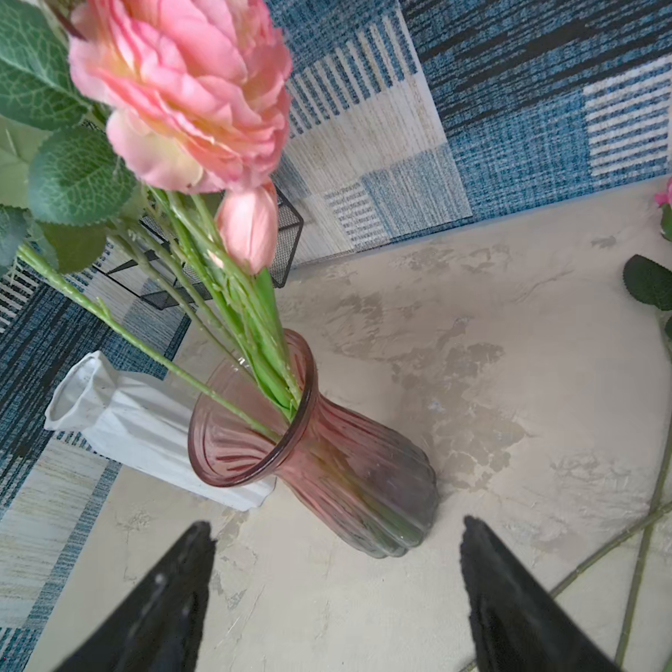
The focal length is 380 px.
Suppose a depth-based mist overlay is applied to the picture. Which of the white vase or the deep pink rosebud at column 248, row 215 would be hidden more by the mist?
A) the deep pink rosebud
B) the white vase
B) the white vase
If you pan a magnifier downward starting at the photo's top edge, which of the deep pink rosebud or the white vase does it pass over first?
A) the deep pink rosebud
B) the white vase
A) the deep pink rosebud
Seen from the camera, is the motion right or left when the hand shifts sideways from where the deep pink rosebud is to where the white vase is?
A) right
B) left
B) left
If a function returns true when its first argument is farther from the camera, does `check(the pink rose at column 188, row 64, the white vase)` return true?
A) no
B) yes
A) no
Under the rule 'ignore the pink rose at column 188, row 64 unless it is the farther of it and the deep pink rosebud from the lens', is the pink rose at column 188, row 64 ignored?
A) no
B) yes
B) yes
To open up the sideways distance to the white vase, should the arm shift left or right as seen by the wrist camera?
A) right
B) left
A) right
